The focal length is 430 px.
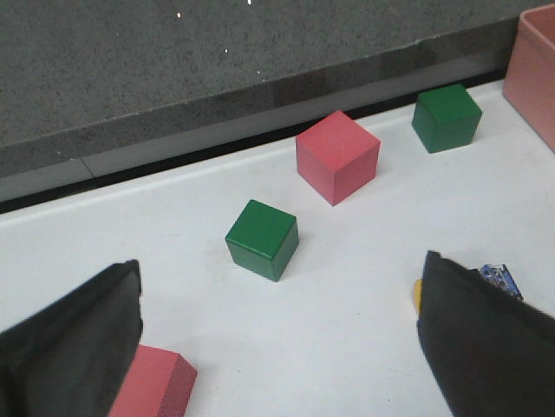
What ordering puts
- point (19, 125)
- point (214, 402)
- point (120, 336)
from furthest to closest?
point (19, 125) > point (214, 402) > point (120, 336)

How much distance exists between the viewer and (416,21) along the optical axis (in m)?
0.46

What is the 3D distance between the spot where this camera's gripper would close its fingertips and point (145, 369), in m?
0.23

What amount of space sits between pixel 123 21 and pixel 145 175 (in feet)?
0.63

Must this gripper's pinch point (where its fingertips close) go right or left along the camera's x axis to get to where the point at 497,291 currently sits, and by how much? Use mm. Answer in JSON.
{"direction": "right", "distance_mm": 47}

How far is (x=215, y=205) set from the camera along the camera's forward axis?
46.2 centimetres

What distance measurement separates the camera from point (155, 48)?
1.581 ft

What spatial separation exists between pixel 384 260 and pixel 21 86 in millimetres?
421

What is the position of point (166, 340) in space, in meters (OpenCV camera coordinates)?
(-0.100, 0.132, 0.383)

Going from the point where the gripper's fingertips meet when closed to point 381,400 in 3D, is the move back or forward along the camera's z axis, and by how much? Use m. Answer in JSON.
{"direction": "forward", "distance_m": 0.221}

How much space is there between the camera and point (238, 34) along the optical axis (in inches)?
18.97

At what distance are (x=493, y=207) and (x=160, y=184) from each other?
35.3 centimetres

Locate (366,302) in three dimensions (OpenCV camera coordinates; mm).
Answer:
(79, 100, 384)

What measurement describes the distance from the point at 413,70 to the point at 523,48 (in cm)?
11.2

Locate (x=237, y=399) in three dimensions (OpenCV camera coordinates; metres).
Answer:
(-0.033, 0.168, 0.348)

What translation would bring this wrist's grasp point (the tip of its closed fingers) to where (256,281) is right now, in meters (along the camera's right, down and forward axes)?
(-0.020, 0.053, 0.290)

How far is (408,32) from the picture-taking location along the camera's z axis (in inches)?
17.64

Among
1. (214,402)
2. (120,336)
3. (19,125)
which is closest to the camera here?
(120,336)

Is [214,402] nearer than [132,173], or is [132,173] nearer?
[214,402]

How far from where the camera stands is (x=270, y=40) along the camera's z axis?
0.47 metres

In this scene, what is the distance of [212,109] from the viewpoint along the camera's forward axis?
43.9 centimetres

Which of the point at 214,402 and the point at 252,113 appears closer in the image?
the point at 214,402

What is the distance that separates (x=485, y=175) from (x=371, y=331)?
0.687 ft

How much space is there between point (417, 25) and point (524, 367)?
17.53 inches

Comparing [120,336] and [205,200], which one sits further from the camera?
[205,200]

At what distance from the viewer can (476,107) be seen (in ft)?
1.45

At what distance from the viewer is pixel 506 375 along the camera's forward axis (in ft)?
0.26
